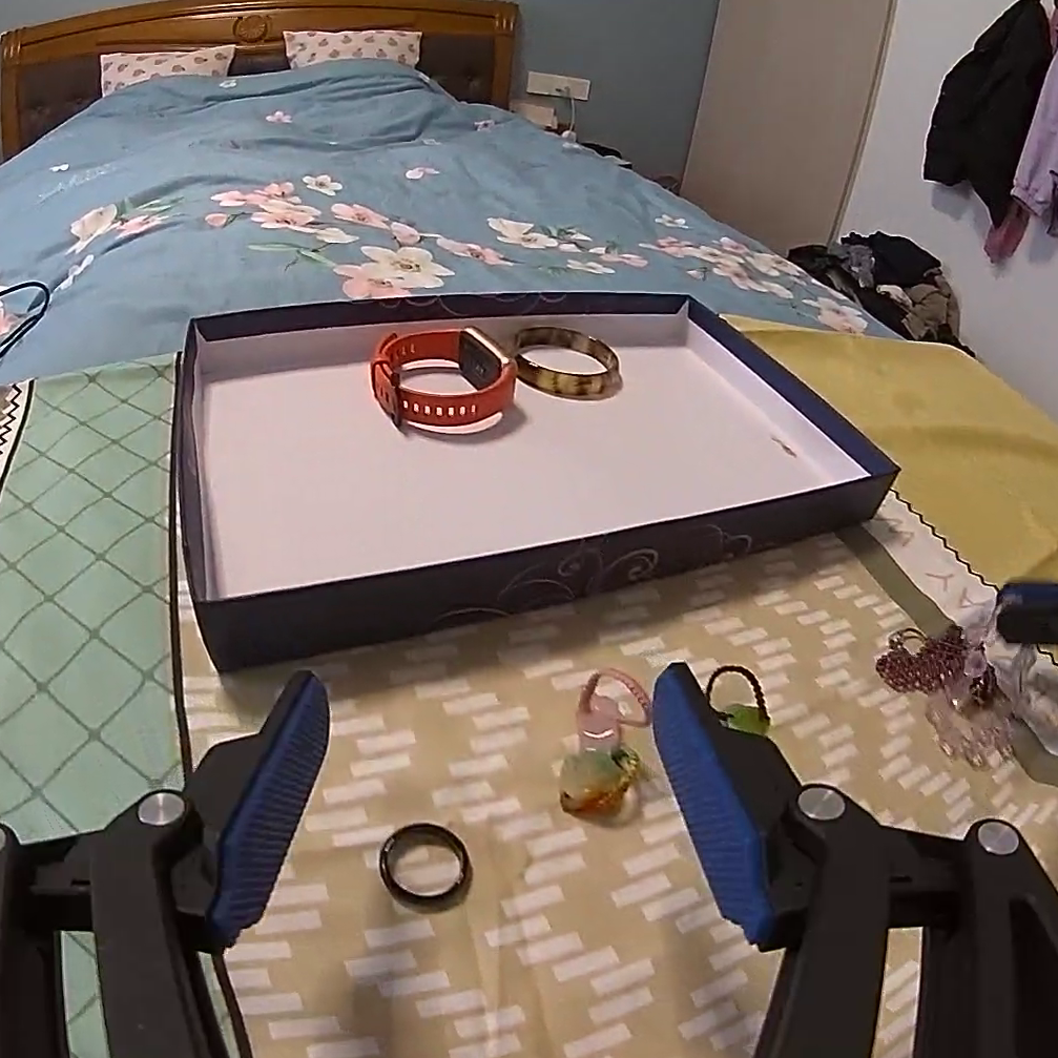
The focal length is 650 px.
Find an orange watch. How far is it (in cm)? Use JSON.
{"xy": [484, 365], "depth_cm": 30.2}
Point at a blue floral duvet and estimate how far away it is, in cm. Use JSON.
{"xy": [181, 199], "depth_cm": 67.0}
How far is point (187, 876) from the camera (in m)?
0.062
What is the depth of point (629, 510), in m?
0.261
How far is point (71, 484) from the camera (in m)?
0.229
